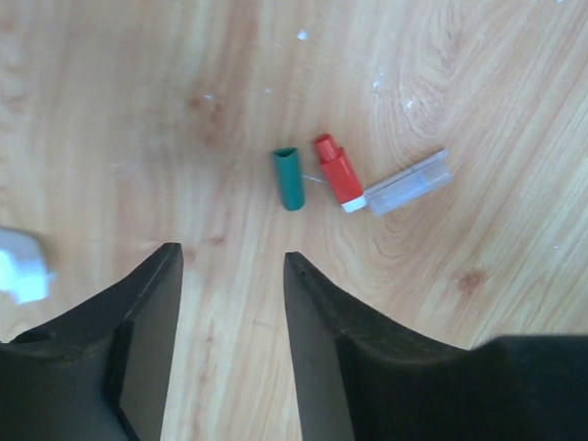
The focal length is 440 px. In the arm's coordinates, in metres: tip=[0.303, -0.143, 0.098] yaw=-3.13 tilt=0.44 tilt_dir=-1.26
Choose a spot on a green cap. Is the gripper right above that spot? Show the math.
Green cap: pixel (286, 155)
Spot straight below the gripper: (256, 165)
Error right in the picture ≈ 0.014 m
Error up in the picture ≈ 0.008 m
Picture right, in the arm's axes = (cos(yaw), sin(yaw)) = (cos(-3.13), sin(-3.13)) = (-1.000, -0.012)
Picture up, in the arm's axes = (-sin(yaw), cos(yaw)) = (0.012, -1.000)
Move = error right * picture right + error up * picture up = 0.014 * (-1.000, -0.012) + 0.008 * (0.012, -1.000) = (-0.014, -0.008) m
Goal = tip + move = (0.303, -0.143) + (-0.014, -0.008) = (0.289, -0.151) m
Distance to move = sqrt((-0.014)^2 + (-0.008)^2) = 0.016 m
Lined up (within 0.02 m)? 0.016 < 0.02, so yes
